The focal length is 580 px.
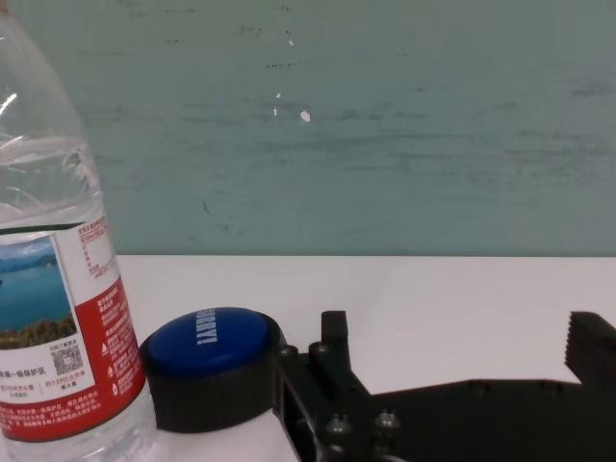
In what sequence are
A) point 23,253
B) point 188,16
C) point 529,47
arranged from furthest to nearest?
point 188,16, point 529,47, point 23,253

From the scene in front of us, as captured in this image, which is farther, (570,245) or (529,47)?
(570,245)

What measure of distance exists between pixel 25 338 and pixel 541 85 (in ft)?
1.226

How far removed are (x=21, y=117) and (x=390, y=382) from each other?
0.721 feet

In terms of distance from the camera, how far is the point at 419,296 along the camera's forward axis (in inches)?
16.59

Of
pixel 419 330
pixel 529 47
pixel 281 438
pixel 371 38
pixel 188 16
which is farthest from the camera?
pixel 188 16

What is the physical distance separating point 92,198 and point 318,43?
0.916 ft

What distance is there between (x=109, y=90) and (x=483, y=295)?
36.6 cm

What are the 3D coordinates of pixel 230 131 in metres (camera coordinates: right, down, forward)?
(-0.075, -0.093, 0.506)

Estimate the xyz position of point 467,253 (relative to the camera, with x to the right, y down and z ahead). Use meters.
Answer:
(0.125, 0.012, 0.487)

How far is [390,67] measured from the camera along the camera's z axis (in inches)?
17.81

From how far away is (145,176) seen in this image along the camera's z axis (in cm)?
54.5

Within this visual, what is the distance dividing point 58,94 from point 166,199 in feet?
1.036

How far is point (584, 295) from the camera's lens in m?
0.399

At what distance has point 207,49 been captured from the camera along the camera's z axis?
0.487m

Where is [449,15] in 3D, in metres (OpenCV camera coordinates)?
(0.097, -0.163, 0.429)

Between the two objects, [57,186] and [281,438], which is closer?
[57,186]

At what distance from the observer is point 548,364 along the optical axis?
323 millimetres

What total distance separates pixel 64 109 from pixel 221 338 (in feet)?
0.445

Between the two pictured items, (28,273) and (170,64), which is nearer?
(28,273)

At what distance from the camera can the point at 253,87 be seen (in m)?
0.487

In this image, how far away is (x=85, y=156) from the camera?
0.237 metres

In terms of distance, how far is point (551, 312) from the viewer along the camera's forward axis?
380 mm
